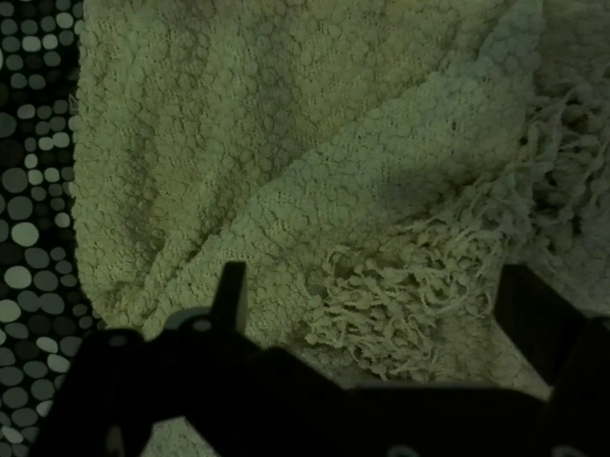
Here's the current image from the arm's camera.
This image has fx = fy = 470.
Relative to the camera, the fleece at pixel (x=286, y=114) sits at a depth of 0.363 m.
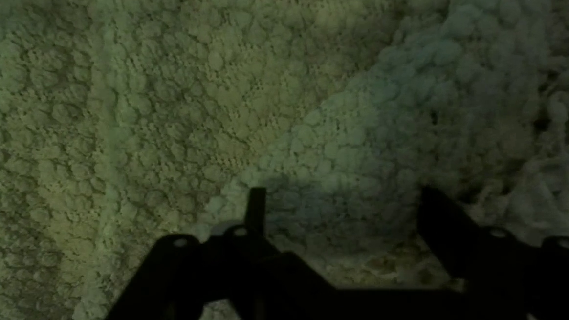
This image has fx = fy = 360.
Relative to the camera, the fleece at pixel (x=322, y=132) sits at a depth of 0.175 m.
